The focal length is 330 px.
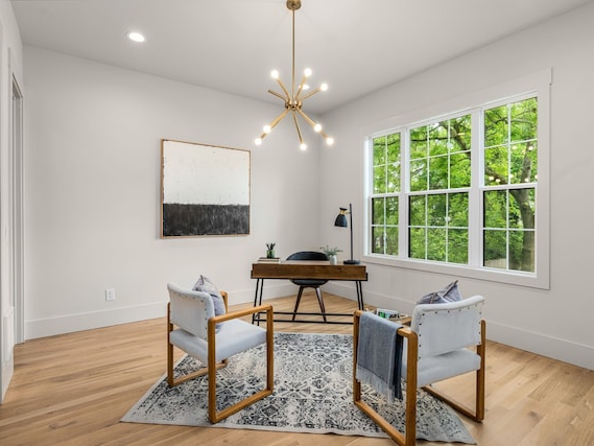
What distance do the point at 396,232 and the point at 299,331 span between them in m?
1.87

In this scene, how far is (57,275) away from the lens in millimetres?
3430

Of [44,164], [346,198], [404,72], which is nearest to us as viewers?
[44,164]

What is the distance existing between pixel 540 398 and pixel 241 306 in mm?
3302

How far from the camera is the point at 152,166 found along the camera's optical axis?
3986mm

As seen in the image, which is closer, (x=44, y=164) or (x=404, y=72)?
(x=44, y=164)

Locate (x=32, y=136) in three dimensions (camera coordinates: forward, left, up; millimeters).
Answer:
(3291, 2657, 871)

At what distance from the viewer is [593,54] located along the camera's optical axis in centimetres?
276

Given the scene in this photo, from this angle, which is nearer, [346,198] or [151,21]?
[151,21]

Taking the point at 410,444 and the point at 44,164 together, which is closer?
the point at 410,444

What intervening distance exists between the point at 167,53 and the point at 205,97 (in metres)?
0.92

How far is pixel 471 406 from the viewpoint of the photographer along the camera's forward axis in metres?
2.20

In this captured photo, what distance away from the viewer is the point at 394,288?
436 centimetres

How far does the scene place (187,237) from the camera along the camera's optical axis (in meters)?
4.23

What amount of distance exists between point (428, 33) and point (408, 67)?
0.70m

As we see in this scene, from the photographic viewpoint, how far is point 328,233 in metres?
5.35

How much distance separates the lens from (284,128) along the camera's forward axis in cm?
510

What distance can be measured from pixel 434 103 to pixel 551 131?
1232mm

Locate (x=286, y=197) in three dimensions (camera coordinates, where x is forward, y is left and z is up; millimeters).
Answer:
(5177, 165, 388)

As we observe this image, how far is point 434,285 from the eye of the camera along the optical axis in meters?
3.90

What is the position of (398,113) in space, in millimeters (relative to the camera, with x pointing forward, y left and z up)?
(4279, -1282, 1391)

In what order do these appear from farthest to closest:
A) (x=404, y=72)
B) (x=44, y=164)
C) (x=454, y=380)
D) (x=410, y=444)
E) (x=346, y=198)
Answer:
(x=346, y=198)
(x=404, y=72)
(x=44, y=164)
(x=454, y=380)
(x=410, y=444)

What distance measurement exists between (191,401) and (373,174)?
143 inches
